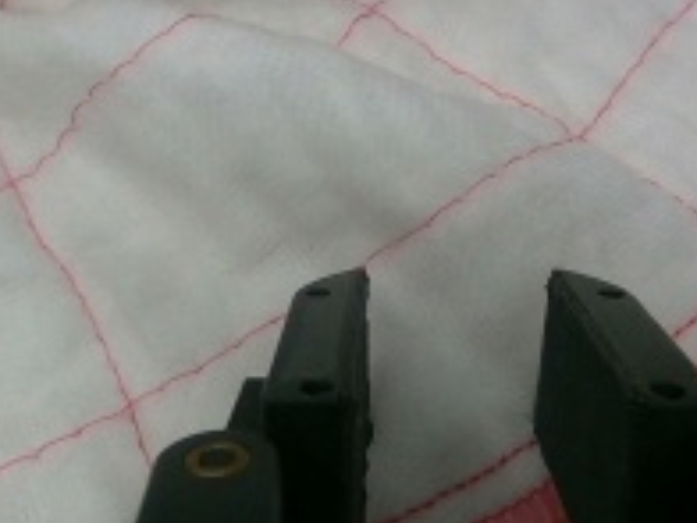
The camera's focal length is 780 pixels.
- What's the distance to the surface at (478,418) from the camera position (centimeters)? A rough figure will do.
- 9 centimeters
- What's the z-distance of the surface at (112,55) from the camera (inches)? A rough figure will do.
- 5 inches
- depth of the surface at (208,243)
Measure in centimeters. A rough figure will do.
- 11 centimeters
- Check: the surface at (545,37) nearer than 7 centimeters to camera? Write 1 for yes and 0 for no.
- 0
